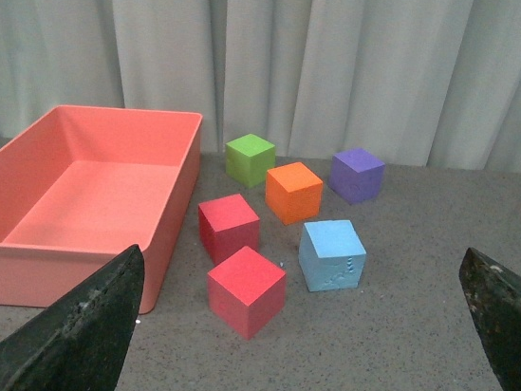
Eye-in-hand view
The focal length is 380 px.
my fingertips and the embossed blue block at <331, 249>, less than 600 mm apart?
yes

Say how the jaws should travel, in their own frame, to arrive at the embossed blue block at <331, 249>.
right 67 mm, down 205 mm, forward 260 mm

